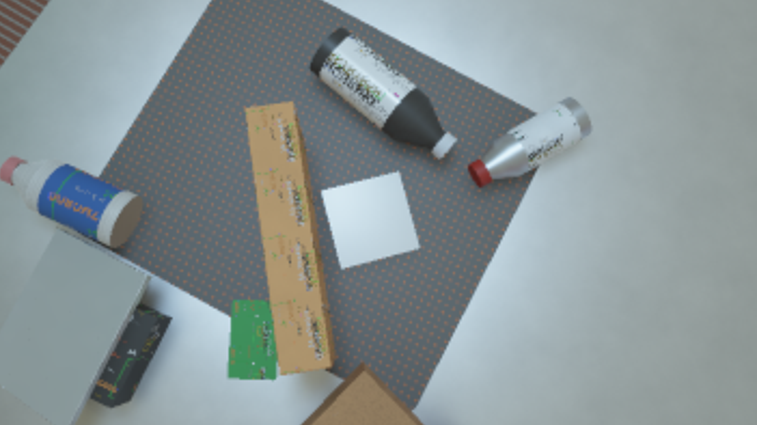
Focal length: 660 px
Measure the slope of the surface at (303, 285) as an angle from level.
0°.
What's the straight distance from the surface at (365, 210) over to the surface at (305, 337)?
20.2 cm.
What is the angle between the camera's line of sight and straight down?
9°.
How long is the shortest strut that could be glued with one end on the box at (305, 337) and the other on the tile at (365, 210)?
1.1 cm.
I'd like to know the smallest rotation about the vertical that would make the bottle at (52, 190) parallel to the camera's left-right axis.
24°.
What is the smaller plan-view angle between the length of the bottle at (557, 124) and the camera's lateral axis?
30°.
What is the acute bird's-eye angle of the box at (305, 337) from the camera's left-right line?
81°.
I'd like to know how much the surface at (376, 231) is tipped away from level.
0°.
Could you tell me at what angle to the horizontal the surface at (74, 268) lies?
25°.
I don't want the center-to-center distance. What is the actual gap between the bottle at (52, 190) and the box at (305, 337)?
13.8 cm.
